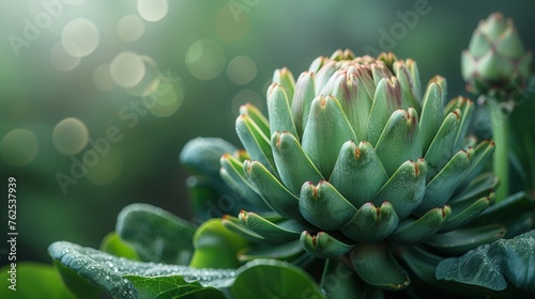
Please tell me the depth of the spot at (100, 124) as seen from the camera. Give it in cm.
68.2 centimeters or so.
Can you tell how far the green artichoke @ (357, 166) is from the camera, in cm?
It's roughly 41.3 centimeters from the lens.
Please compare the spot at (32, 80) and the green stalk @ (501, 146) and say which is nearer to the camera.
the green stalk @ (501, 146)
Tell me the distance from the viewpoint to the broad green leaf @ (155, 234). Give it in cm.
About 50.9 centimeters.
distance from camera to the spot at (82, 8), in cm?
Estimated at 68.6 centimeters.
Where along the depth axis is the spot at (88, 35), counting from the camera, in cm?
Close to 69.0 centimeters.
